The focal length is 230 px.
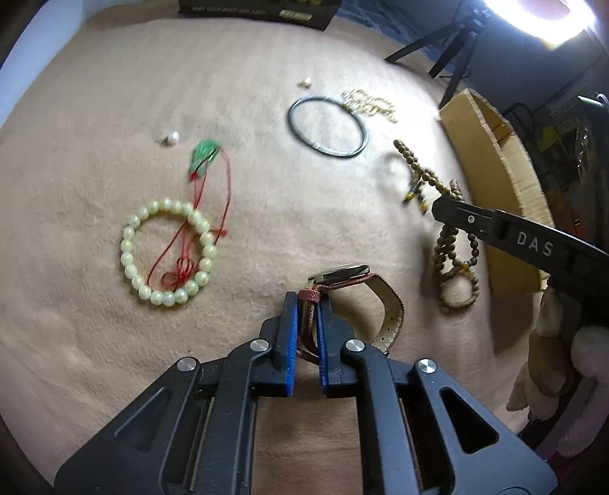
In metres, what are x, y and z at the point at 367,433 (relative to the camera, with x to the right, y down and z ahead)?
(0.016, 0.048, 0.042)

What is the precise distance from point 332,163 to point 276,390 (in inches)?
5.97

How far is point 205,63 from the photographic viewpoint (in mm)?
166

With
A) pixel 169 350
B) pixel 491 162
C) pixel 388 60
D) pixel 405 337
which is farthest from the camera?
pixel 388 60

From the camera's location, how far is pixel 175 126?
0.456 ft

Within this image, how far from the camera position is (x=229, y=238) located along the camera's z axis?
0.130 metres

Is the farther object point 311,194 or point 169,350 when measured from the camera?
point 311,194

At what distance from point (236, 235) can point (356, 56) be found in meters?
0.300

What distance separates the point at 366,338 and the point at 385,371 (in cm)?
7.6

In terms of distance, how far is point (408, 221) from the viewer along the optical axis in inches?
6.87

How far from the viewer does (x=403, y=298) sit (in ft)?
0.500

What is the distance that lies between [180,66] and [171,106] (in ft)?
0.217

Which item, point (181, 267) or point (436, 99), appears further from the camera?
point (436, 99)

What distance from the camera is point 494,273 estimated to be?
18.6 centimetres

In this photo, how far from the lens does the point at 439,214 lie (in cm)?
15.1

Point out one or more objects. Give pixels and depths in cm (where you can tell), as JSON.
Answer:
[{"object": "tan table", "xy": [95, 95]}, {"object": "watch", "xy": [343, 276], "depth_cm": 11.6}, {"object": "pale bracelet", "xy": [166, 253]}]

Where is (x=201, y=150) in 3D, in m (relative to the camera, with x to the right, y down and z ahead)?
(-0.070, -0.061, 0.140)

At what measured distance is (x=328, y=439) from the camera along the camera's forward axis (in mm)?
109
